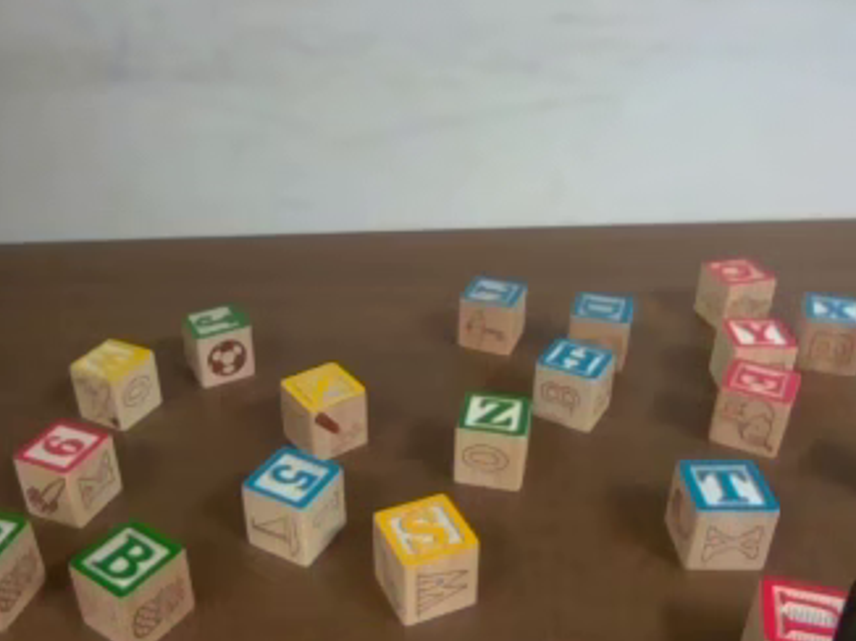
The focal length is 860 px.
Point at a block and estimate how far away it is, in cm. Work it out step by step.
Position in the image: (426, 550)
Opposite edges: (411, 502), (442, 613)
Size in pixels = √((442 − 411)² + (613 − 502)²) = 115 px
True size ≈ 4.1 cm
Depth = focal length × true size ÷ size in pixels = 860 × 4.1 ÷ 115 = 30.7 cm
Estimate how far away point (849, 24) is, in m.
0.55
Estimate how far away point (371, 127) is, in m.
0.59
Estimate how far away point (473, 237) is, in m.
0.61
